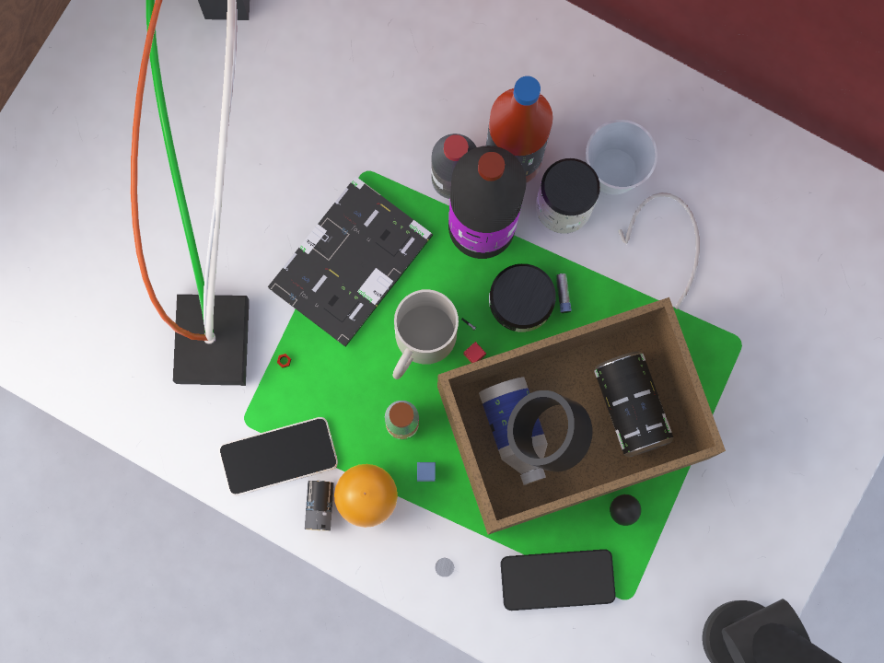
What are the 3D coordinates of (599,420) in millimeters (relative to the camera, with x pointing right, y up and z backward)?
(202, -114, -2122)

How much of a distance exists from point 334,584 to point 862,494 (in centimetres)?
118.3

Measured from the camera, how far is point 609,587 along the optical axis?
2.083m

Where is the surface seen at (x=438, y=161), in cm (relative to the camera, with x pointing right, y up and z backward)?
(-0.4, 21.2, -205.7)

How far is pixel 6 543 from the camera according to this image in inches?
118.63

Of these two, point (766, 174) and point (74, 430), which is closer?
point (766, 174)

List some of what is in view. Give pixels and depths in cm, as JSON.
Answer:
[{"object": "phone", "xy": [278, 456], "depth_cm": 210.5}, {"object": "cube", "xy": [425, 471], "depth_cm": 208.9}]

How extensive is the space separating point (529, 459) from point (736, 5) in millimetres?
612

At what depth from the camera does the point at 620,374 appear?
2066mm

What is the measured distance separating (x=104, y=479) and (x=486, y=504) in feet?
4.089

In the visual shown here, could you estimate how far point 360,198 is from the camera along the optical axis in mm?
2156

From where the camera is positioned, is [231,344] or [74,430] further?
[74,430]

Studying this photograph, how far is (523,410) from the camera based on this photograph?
6.630 ft

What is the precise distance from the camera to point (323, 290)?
2.136 meters

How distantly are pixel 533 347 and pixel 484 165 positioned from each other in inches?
10.61

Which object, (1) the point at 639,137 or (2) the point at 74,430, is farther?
(2) the point at 74,430

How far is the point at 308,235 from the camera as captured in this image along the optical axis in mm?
2148

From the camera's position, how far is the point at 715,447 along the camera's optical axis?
2.001m
